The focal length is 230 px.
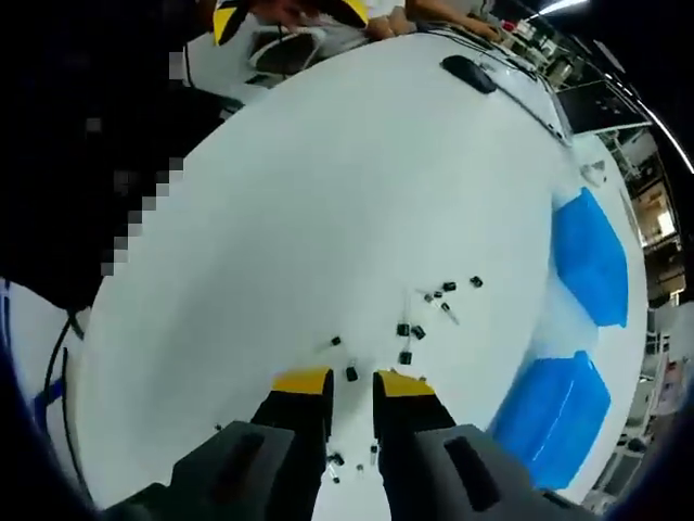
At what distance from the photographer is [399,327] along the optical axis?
13.9 centimetres

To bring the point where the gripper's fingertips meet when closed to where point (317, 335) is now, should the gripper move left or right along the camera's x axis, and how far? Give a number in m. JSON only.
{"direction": "left", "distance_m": 0.033}

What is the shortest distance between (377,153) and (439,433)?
0.190m

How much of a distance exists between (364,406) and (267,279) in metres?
0.102

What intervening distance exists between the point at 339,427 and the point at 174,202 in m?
0.210

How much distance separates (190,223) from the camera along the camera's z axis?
14.0 centimetres

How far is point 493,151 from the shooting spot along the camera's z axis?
20.3 centimetres

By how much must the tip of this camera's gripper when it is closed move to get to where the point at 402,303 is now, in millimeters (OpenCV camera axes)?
(21, -29, 17)

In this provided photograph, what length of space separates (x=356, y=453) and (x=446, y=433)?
0.099 m

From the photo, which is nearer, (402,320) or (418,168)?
(402,320)

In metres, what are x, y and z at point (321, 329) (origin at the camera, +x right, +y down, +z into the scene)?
(-0.019, 0.041, 0.135)

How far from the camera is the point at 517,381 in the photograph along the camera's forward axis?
0.138 metres

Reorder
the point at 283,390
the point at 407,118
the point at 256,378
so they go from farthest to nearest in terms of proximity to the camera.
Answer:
the point at 407,118 > the point at 256,378 > the point at 283,390

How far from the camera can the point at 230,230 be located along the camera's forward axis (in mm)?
143

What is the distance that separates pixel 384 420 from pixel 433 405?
0.020 meters

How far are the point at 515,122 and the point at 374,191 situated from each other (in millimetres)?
304

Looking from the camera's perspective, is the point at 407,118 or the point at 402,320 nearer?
the point at 402,320

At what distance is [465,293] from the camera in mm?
153

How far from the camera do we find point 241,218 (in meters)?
0.146

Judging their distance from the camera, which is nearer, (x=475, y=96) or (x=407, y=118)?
(x=407, y=118)

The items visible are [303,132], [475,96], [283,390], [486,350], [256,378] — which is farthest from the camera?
[475,96]

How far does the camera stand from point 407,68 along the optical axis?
0.232 m

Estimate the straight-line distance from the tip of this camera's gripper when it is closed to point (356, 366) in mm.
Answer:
13

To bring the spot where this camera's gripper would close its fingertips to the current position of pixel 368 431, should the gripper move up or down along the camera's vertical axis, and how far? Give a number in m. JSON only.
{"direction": "down", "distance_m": 0.055}

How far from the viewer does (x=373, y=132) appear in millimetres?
182

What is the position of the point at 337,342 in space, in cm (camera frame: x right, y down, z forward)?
(-0.9, 4.8, 13.1)

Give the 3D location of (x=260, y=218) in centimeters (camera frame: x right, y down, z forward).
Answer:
(-6.4, -3.0, 14.8)
